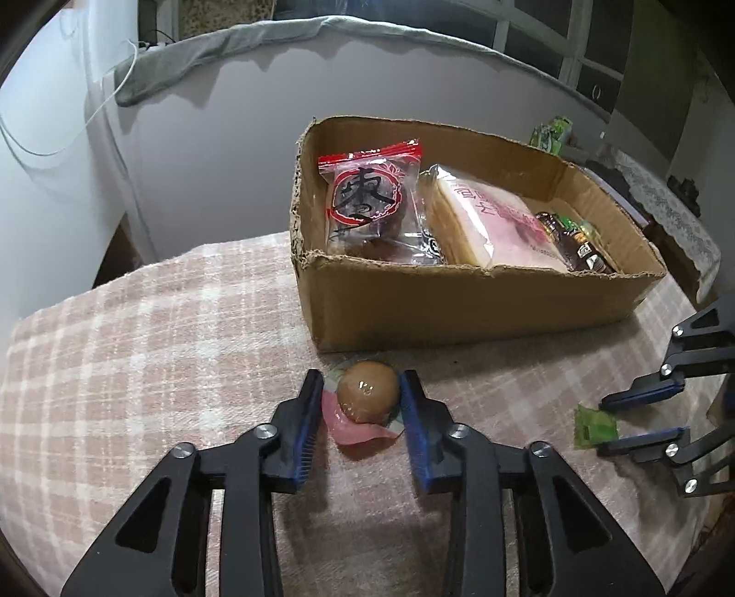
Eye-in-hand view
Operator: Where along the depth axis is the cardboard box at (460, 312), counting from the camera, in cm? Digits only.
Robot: 11.0
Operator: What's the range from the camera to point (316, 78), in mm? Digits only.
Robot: 403
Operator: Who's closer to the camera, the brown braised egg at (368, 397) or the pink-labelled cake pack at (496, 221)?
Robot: brown braised egg
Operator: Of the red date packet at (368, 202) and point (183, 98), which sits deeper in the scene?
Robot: point (183, 98)
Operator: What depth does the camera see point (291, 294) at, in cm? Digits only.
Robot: 15.8
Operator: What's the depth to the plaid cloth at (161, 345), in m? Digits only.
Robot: 0.128
